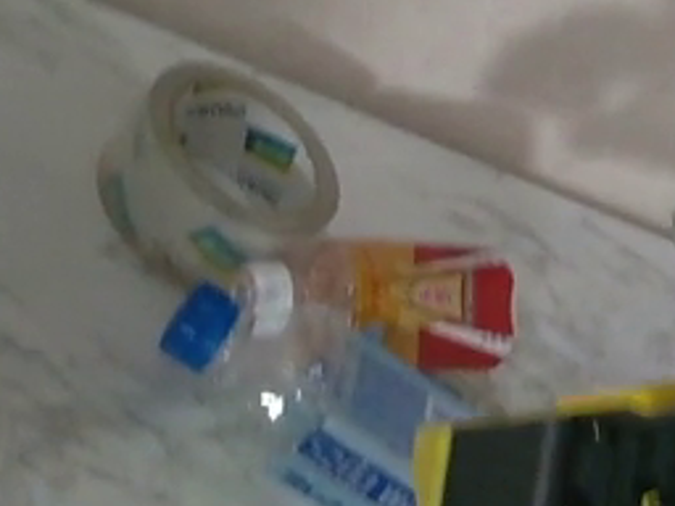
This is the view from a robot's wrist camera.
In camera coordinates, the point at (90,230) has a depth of 45.2 cm.
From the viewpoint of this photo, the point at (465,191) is 67.0 cm away.
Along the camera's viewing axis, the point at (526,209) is 70.6 cm out.
